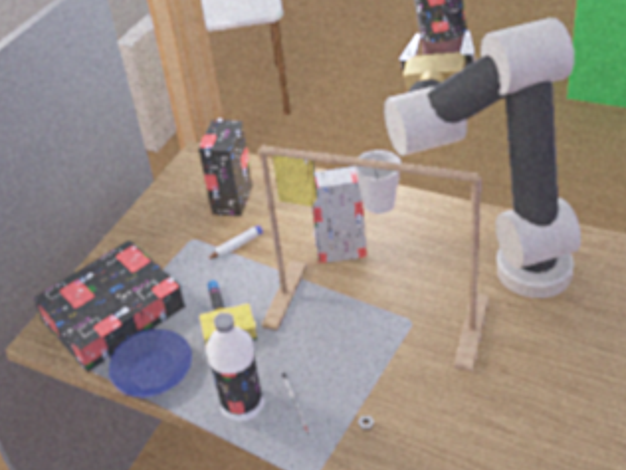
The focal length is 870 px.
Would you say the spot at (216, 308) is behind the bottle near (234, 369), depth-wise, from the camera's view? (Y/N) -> Y
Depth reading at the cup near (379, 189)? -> 132 cm
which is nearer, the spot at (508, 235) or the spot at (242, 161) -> the spot at (508, 235)
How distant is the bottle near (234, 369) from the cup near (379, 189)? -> 34 cm
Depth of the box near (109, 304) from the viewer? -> 150 cm
